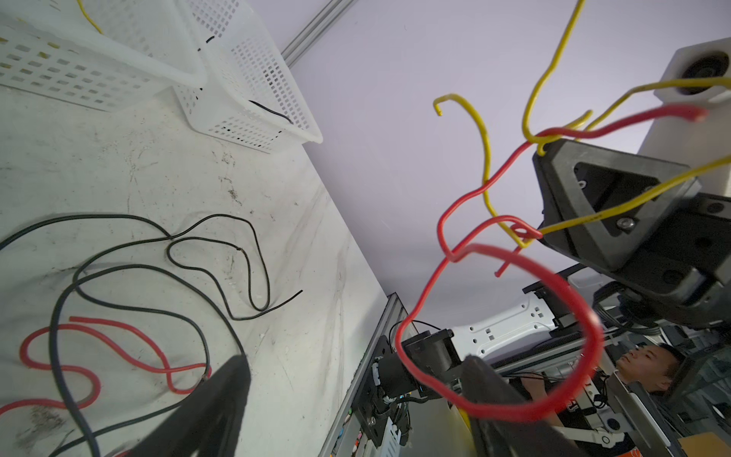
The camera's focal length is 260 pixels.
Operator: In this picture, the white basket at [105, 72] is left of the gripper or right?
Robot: Left
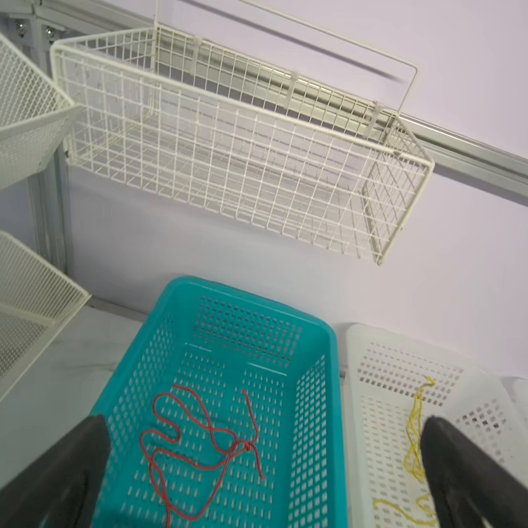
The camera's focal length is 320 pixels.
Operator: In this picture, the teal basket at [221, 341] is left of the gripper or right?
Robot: Left
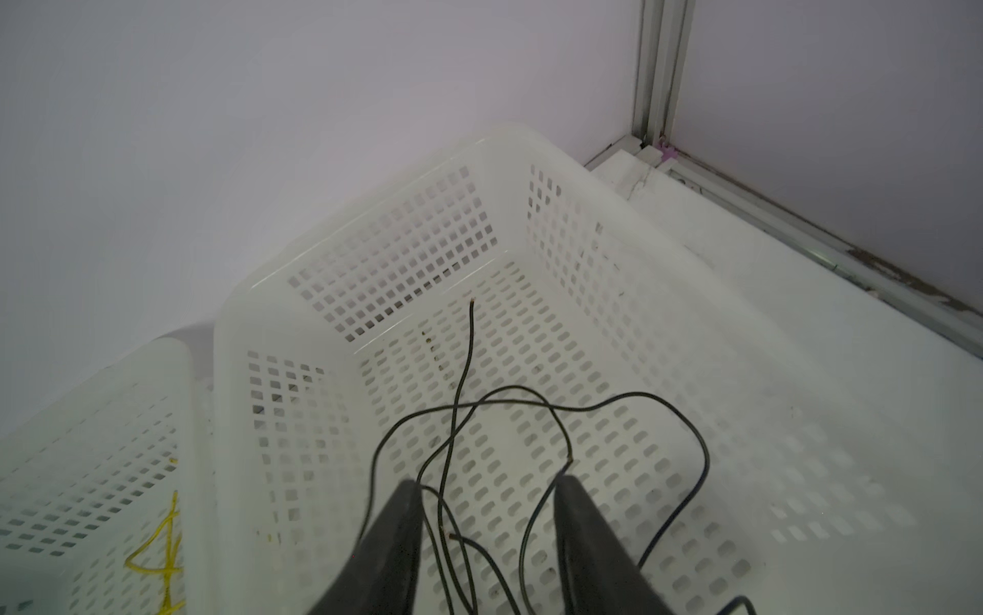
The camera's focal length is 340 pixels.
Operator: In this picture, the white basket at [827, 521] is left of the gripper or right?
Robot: Right
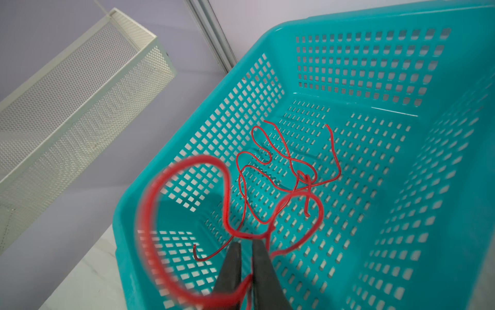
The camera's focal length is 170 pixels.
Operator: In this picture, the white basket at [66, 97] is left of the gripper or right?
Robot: Left
